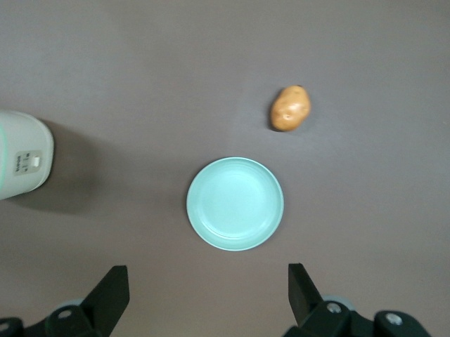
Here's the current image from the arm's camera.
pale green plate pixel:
(235, 203)
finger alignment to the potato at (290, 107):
126 mm right; 122 mm up
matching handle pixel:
not in view
